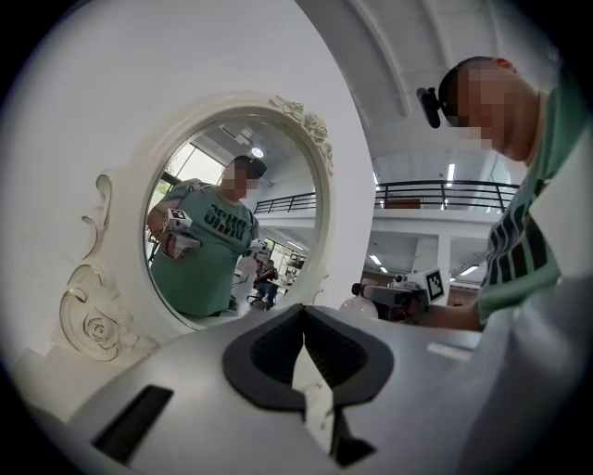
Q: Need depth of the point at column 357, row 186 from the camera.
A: The distance from the camera to the point at column 357, row 186 is 0.72 m.
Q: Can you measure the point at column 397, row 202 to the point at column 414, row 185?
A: The straight-line distance between the point at column 397, row 202 and the point at column 414, row 185 is 0.72 m.
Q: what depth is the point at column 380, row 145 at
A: Seen from the camera, the point at column 380, row 145 lies at a depth of 3.77 m.
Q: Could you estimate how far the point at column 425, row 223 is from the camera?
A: The image puts the point at column 425, row 223 at a depth of 2.09 m.
